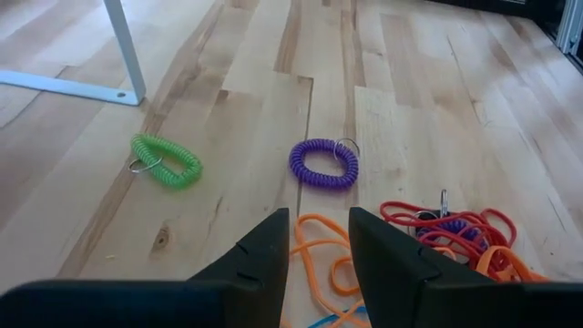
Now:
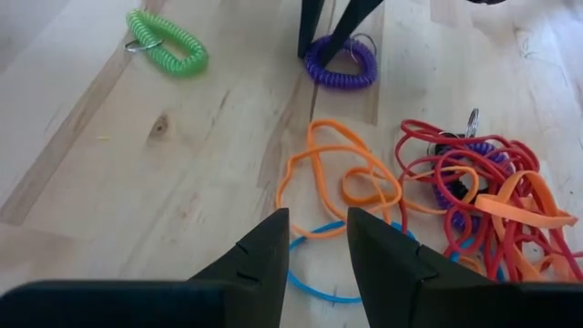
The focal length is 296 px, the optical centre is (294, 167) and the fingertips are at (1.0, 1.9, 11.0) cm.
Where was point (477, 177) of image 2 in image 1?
[454, 255]
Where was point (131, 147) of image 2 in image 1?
[136, 262]
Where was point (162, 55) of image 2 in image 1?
[162, 171]
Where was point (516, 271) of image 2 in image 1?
out of view
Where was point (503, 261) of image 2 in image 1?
out of view
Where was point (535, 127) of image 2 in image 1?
[505, 191]
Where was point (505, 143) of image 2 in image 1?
[476, 217]
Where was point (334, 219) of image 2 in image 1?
[327, 313]
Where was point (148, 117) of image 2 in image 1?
[150, 230]
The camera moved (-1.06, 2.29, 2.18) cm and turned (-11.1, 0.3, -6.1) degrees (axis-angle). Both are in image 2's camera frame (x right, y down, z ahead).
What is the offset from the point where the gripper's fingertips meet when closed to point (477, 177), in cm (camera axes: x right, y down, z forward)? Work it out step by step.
Same point in image 1: (454, 255)
Lens distortion: small
Corrected for the turn = (454, 255) rotated by (11.1, -0.3, 6.1) degrees = (439, 211)
Shift in x = 439 - 477 = -38 px
Pixels from centre = 439 - 294 = 145 px
Depth = (focal length · move right - pixels from centre · move ahead) / shift = (296 · (-1.06) - 145 · 2.18) / (-38) = (-313.76 - 316.1) / (-38) = -629.86 / (-38) = 16.6 cm
Right of the camera = (x - centre x) · depth / focal length = (477 - 294) · 16.6 / 296 = 10.3 cm
Down from the camera = (y - centre y) · depth / focal length = (177 - 167) · 16.6 / 296 = 0.6 cm
From the fingertips = (right, down, depth) - fingertips = (10.3, 0.6, 16.6) - (1.0, 1.9, 11.0) = (9.3, -1.3, 5.6) cm
Between the fingers? no
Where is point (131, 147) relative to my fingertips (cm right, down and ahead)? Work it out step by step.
Same point in image 1: (136, 262)
Lens distortion: small
Corrected for the turn = (136, 262) rotated by (11.1, -0.3, 6.1) degrees = (134, 185)
Shift in y = 185 - 147 = 38 px
Pixels from centre = 185 - 167 = 18 px
Depth = (focal length · move down - pixels from centre · move ahead) / shift = (296 · 2.29 - 18 · 2.18) / 38 = (677.84 - 39.24) / 38 = 638.6 / 38 = 16.8 cm
Right of the camera = (x - centre x) · depth / focal length = (131 - 294) · 16.8 / 296 = -9.3 cm
Down from the camera = (y - centre y) · depth / focal length = (147 - 167) · 16.8 / 296 = -1.1 cm
From the fingertips = (right, down, depth) - fingertips = (-9.3, -1.1, 16.8) - (1.0, 1.9, 11.0) = (-10.3, -3.0, 5.8) cm
Between the fingers? no
